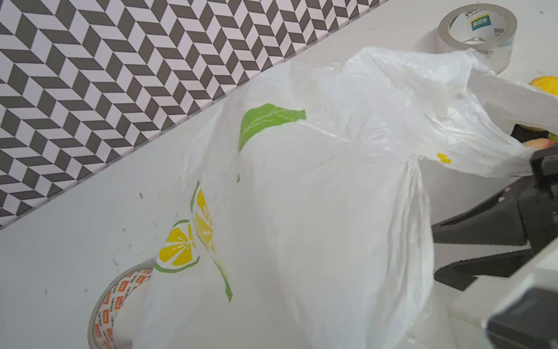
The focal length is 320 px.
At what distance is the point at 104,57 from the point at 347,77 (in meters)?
0.454

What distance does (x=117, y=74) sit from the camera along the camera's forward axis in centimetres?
54.6

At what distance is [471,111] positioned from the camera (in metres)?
0.204

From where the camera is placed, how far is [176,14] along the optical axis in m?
0.520

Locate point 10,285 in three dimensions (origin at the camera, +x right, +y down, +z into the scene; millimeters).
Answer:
(-352, 137, 525)

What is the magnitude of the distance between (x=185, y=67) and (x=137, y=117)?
0.374 feet

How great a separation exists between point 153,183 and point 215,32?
24.7 cm

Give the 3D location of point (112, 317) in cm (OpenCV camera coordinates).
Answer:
(-18.1, 15.0, 41.7)

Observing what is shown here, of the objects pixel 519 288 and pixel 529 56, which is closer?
pixel 519 288

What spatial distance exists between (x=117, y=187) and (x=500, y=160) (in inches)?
20.91

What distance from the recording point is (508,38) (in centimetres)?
36.8

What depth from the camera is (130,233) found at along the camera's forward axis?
0.490 m

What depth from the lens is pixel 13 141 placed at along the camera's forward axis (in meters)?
0.555

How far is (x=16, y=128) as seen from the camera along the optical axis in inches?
21.47

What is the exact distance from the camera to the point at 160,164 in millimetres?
549

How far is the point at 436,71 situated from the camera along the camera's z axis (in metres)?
0.200

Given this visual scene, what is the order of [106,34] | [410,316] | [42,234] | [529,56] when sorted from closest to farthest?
1. [410,316]
2. [529,56]
3. [106,34]
4. [42,234]

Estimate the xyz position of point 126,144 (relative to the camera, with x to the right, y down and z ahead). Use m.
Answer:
(-0.252, -0.048, 0.616)

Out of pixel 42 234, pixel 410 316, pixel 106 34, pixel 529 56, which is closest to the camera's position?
pixel 410 316

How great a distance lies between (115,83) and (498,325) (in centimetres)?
58.2

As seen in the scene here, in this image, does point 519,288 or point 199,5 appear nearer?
point 519,288

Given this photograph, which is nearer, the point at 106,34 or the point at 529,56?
the point at 529,56

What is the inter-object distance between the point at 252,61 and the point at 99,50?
0.228m
